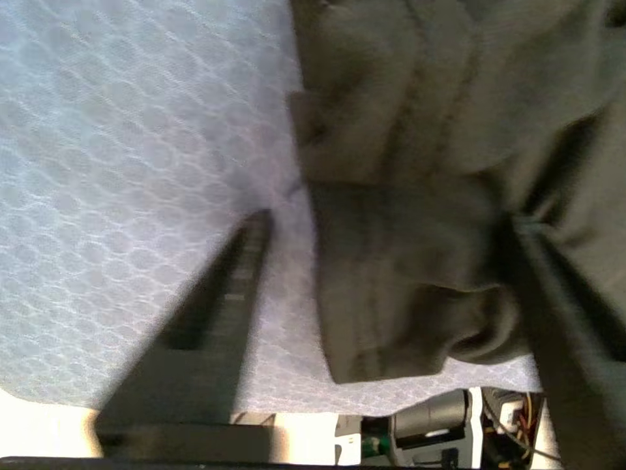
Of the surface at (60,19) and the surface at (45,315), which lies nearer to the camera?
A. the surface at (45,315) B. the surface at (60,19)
B. the surface at (60,19)
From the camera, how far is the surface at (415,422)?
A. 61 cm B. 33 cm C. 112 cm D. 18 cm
A. 61 cm
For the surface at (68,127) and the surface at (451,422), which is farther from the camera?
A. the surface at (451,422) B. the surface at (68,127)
A. the surface at (451,422)
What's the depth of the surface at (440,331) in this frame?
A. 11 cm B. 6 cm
A. 11 cm
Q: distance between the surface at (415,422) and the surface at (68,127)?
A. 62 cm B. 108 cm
A. 62 cm
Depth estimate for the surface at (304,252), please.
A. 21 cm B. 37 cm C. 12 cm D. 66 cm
C. 12 cm
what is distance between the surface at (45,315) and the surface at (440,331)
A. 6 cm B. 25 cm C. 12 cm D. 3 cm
C. 12 cm
